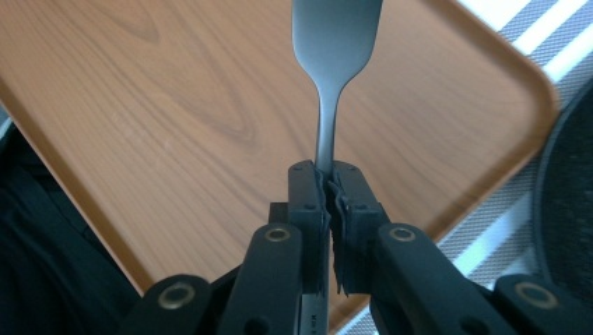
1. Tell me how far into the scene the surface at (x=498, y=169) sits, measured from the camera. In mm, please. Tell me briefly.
From where the picture was taken, the surface at (x=498, y=169) is about 177 mm away.
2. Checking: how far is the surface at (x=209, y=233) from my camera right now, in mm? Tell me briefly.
From where the picture was taken, the surface at (x=209, y=233) is about 204 mm away.
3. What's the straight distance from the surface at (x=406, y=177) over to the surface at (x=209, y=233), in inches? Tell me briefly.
The surface at (x=406, y=177) and the surface at (x=209, y=233) are 5.2 in apart.
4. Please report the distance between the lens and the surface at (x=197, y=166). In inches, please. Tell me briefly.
Looking through the camera, the surface at (x=197, y=166) is about 8.3 in away.
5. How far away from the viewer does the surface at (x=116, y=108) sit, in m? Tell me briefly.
Looking through the camera, the surface at (x=116, y=108) is about 0.224 m away.
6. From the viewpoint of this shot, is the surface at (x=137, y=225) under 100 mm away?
no
